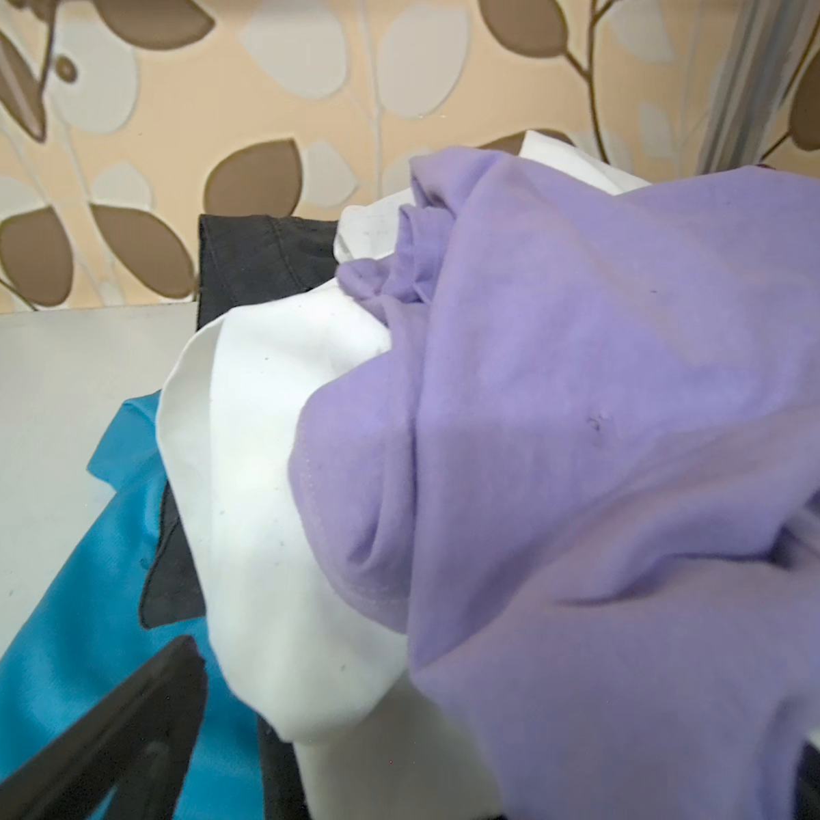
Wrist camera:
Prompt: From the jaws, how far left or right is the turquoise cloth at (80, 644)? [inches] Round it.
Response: It comes to 6 inches to the left.

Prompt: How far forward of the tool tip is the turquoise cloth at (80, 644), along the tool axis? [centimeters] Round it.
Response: The turquoise cloth at (80, 644) is 7 centimeters ahead.

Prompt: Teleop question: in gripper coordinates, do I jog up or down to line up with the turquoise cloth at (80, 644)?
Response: Shift down.

